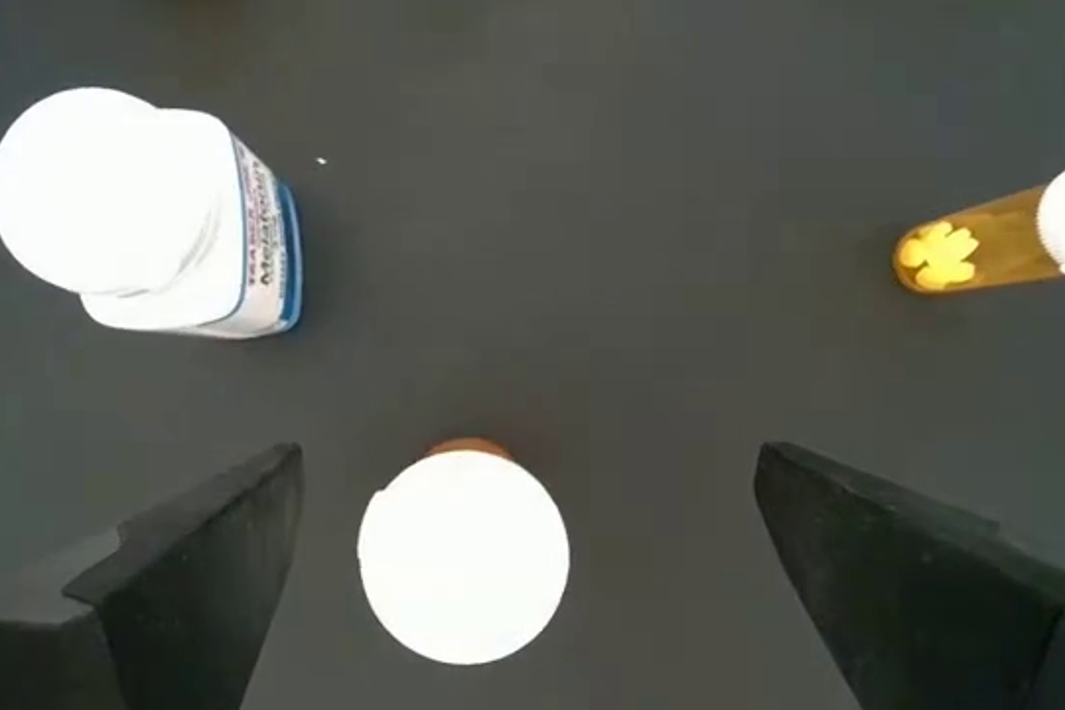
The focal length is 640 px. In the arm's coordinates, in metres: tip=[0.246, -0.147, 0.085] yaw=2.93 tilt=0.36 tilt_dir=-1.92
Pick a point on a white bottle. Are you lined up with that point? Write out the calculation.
White bottle: at (148, 213)
Spot straight below the gripper: (510, 452)
Offset right in the image ≈ -0.068 m
Offset up in the image ≈ 0.047 m
Image right, in the arm's axes = (cos(yaw), sin(yaw)) = (cos(2.93), sin(2.93)) = (-0.978, 0.210)
Image up, in the arm's axes = (-sin(yaw), cos(yaw)) = (-0.210, -0.978)
Move = offset right × image right + offset up × image up = -0.068 × (-0.978, 0.210) + 0.047 × (-0.210, -0.978) = (0.057, -0.060) m
New position = tip + move = (0.246, -0.147) + (0.057, -0.060) = (0.303, -0.207) m
Length of the move = √(0.057² + (-0.060)²) = 0.083 m
Lined up (within 0.02 m)? 0.083 ≥ 0.02, so no
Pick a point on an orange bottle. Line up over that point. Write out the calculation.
Orange bottle: at (464, 559)
Spot straight below the gripper: (510, 452)
Offset right in the image ≈ -0.009 m
Offset up in the image ≈ -0.022 m
Image right, in the arm's axes = (cos(yaw), sin(yaw)) = (cos(2.93), sin(2.93)) = (-0.978, 0.210)
Image up, in the arm's axes = (-sin(yaw), cos(yaw)) = (-0.210, -0.978)
Move = offset right × image right + offset up × image up = -0.009 × (-0.978, 0.210) + (-0.022) × (-0.210, -0.978) = (0.013, 0.020) m
New position = tip + move = (0.246, -0.147) + (0.013, 0.020) = (0.259, -0.127) m
Length of the move = √(0.013² + 0.020²) = 0.024 m
Lined up before moving (within 0.02 m)? 0.024 ≥ 0.02, so no
